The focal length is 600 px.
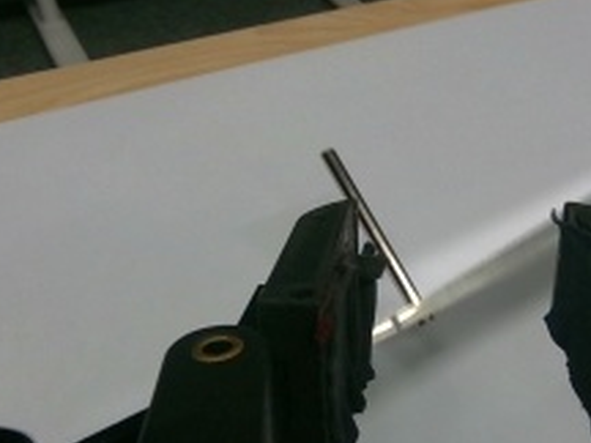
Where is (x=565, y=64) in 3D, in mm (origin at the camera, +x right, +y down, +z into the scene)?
(169, -100, 352)

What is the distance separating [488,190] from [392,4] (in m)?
0.227

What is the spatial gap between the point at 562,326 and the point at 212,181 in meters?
0.199

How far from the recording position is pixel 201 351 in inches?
2.76

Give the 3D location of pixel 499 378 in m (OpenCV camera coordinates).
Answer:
(0.071, 0.055, 0.197)

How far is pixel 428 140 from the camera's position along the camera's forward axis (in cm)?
29.3

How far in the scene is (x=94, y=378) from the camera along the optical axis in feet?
0.664

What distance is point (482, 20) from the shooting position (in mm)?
390

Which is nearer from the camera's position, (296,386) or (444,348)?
(296,386)

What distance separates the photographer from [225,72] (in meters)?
0.335

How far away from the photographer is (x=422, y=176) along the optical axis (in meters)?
0.274

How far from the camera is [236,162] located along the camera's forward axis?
280 millimetres

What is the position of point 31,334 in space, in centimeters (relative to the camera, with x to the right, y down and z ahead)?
(-8.6, 3.8, 21.5)

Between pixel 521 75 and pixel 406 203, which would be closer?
pixel 406 203

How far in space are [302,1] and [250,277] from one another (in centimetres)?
166.2

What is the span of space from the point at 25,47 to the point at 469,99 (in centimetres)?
142.8

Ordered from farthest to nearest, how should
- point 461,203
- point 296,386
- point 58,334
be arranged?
point 461,203
point 58,334
point 296,386

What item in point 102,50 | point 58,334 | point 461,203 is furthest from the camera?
point 102,50

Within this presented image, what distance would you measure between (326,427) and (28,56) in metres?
1.589

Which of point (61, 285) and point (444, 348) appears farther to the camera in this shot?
point (61, 285)

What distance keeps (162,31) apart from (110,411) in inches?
60.43

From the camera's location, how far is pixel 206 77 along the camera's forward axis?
12.98 inches

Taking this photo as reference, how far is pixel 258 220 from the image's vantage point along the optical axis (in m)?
0.254
